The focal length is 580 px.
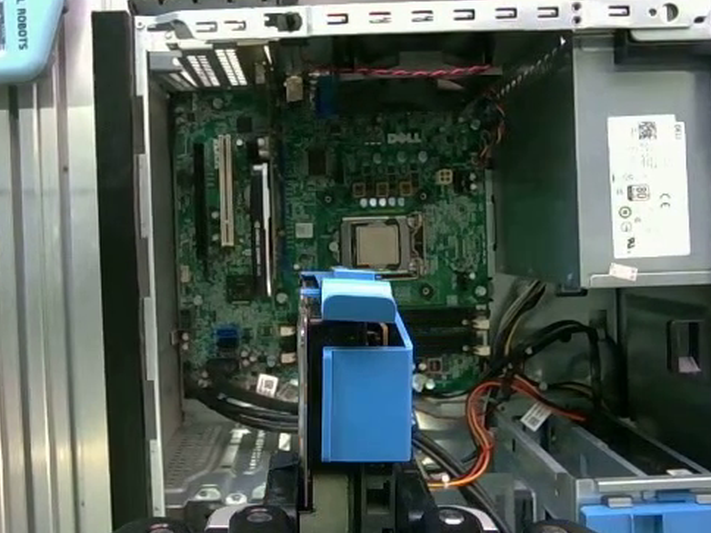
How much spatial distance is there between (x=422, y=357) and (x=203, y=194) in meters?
0.211

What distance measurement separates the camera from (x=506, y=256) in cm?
45.4

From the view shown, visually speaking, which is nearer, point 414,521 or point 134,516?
point 414,521

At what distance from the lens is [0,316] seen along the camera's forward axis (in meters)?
0.457

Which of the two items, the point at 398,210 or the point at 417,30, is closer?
the point at 417,30

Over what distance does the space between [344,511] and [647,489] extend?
10.20 inches

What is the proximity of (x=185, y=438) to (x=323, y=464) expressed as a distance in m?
0.322

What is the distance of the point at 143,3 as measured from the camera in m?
0.327

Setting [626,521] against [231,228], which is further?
[231,228]

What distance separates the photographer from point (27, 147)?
451 mm

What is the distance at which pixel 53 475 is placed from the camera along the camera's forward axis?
1.531 feet

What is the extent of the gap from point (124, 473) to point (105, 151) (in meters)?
0.168

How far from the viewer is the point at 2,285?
1.493ft

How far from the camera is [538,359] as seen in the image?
484mm

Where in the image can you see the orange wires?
(476, 417)

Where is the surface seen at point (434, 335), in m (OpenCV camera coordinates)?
(0.060, 0.053, 0.461)

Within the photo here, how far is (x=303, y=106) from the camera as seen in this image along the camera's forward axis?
0.450m

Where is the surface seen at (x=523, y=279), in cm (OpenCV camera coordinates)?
(13.4, 1.0, 47.8)
